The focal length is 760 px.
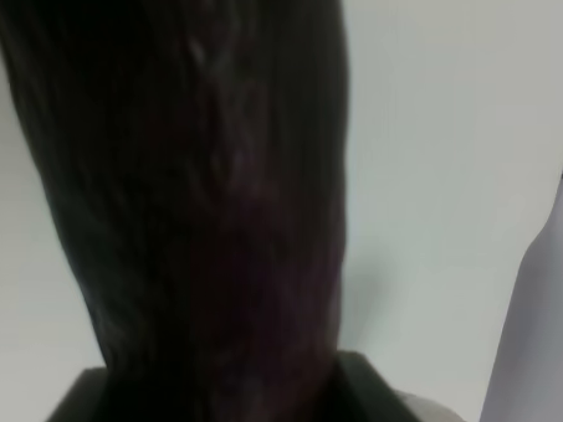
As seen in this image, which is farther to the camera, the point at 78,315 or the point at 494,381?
the point at 494,381

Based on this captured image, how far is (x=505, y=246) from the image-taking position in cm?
56.7

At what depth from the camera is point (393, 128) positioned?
459 millimetres

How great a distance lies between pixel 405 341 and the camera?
47.9 cm

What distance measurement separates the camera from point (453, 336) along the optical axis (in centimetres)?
52.2

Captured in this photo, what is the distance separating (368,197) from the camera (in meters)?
0.446

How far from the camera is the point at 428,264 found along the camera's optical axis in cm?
49.3

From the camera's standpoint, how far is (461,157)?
517 mm

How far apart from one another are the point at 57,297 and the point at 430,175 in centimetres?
26.6

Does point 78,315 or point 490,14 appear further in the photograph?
point 490,14

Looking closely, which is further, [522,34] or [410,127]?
[522,34]

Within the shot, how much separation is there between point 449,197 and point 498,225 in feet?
0.232

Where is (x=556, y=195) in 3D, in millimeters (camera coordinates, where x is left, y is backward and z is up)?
(-220, -621, 12)

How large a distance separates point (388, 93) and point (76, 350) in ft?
0.788

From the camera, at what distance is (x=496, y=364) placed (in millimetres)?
573

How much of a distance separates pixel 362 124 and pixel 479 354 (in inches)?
8.27

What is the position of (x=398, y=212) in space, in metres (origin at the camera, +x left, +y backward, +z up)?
(-0.071, -0.468, -0.001)
